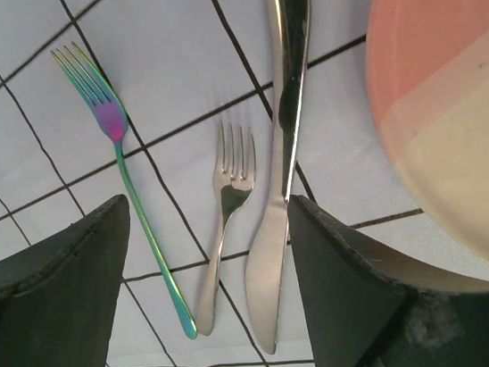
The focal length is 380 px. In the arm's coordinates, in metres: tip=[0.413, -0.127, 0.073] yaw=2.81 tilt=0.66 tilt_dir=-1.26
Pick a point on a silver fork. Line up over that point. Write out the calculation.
Silver fork: pixel (235, 164)
Spot straight below the gripper: (257, 152)
Offset right in the picture ≈ -0.012 m
Offset up in the picture ≈ -0.009 m
Picture right, in the arm's axes = (cos(yaw), sin(yaw)) = (cos(2.81), sin(2.81)) = (-0.946, 0.326)
Picture up, in the arm's axes = (-sin(yaw), cos(yaw)) = (-0.326, -0.946)
Move = offset right · picture right + offset up · picture up = -0.012 · (-0.946, 0.326) + (-0.009) · (-0.326, -0.946) = (0.014, 0.005) m
New position = tip + move = (0.413, -0.127) + (0.014, 0.005) = (0.427, -0.122) m
Length of the move = √(0.014² + 0.005²) = 0.015 m
Lined up before the move (within 0.02 m)? 0.015 < 0.02, so yes
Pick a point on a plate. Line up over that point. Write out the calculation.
Plate: pixel (476, 61)
Spot straight below the gripper: (257, 152)
Offset right in the picture ≈ 0.087 m
Offset up in the picture ≈ 0.052 m
Picture right, in the arm's axes = (cos(yaw), sin(yaw)) = (cos(2.81), sin(2.81)) = (-0.946, 0.326)
Picture up, in the arm's axes = (-sin(yaw), cos(yaw)) = (-0.326, -0.946)
Move = offset right · picture right + offset up · picture up = 0.087 · (-0.946, 0.326) + 0.052 · (-0.326, -0.946) = (-0.099, -0.021) m
New position = tip + move = (0.413, -0.127) + (-0.099, -0.021) = (0.314, -0.148) m
Length of the move = √((-0.099)² + (-0.021)²) = 0.101 m
Lined up before the move (within 0.02 m)? 0.101 ≥ 0.02, so no
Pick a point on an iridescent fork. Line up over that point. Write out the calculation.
Iridescent fork: pixel (86, 77)
Spot straight below the gripper: (257, 152)
Offset right in the picture ≈ -0.102 m
Offset up in the picture ≈ 0.033 m
Picture right, in the arm's axes = (cos(yaw), sin(yaw)) = (cos(2.81), sin(2.81)) = (-0.946, 0.326)
Picture up, in the arm's axes = (-sin(yaw), cos(yaw)) = (-0.326, -0.946)
Move = offset right · picture right + offset up · picture up = -0.102 · (-0.946, 0.326) + 0.033 · (-0.326, -0.946) = (0.086, -0.064) m
New position = tip + move = (0.413, -0.127) + (0.086, -0.064) = (0.499, -0.191) m
Length of the move = √(0.086² + (-0.064)²) = 0.107 m
Lined up before the move (within 0.02 m)? 0.107 ≥ 0.02, so no
